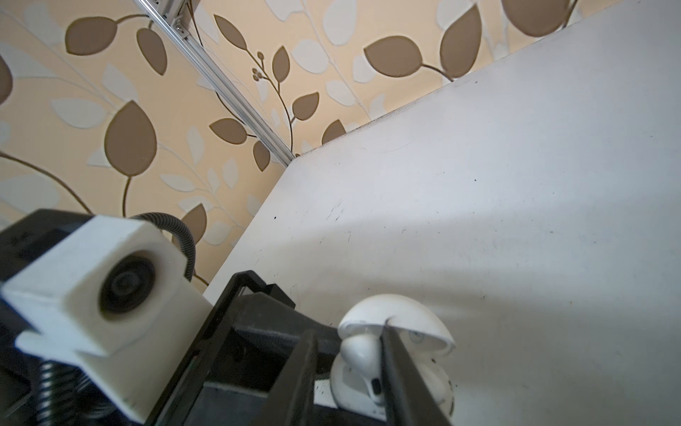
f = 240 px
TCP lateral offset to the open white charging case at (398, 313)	Right 21 millimetres.
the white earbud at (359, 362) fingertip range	9 millimetres.
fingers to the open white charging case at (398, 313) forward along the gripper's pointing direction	7 millimetres.
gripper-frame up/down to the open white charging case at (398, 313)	Up 7 millimetres.
